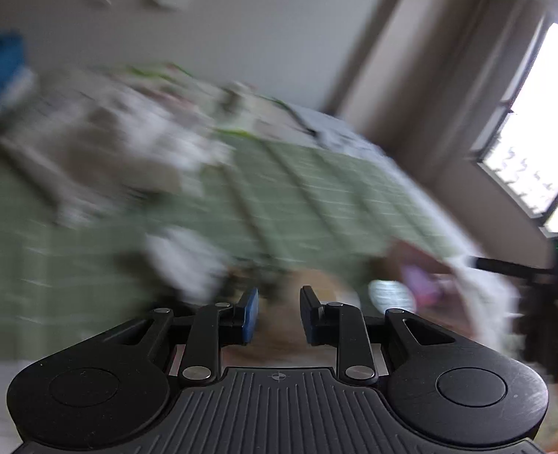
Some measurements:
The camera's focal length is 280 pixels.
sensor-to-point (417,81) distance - 157cm
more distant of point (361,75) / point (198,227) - Point (361,75)
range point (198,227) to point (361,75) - 148cm
